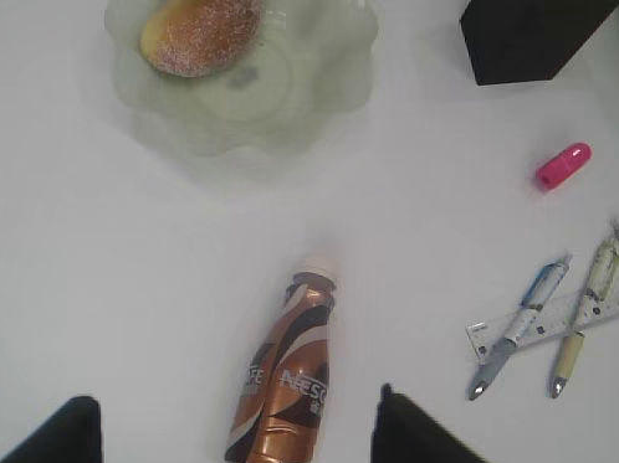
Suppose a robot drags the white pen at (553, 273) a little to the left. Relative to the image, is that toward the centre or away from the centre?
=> toward the centre
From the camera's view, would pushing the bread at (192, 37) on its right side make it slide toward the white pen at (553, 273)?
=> no
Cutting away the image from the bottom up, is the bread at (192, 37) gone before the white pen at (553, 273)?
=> no
